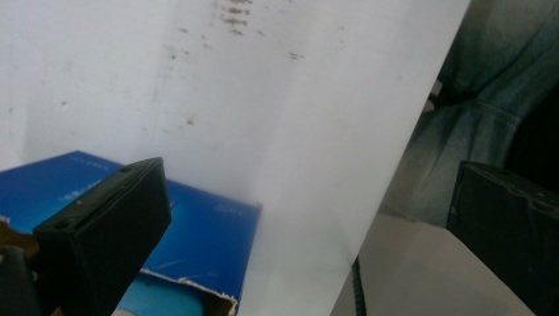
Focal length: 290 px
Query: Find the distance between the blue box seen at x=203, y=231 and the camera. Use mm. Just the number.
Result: 284
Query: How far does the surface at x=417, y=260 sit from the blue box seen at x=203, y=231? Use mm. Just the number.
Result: 1064
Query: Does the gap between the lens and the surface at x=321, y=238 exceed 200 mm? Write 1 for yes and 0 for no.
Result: 1
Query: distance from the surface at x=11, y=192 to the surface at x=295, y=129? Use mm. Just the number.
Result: 275
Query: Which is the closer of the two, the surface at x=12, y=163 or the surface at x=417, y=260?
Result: surface at x=12, y=163
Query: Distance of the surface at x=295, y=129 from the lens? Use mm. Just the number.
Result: 344
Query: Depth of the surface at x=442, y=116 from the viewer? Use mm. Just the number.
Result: 494
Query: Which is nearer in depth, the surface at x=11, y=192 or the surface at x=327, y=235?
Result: surface at x=11, y=192
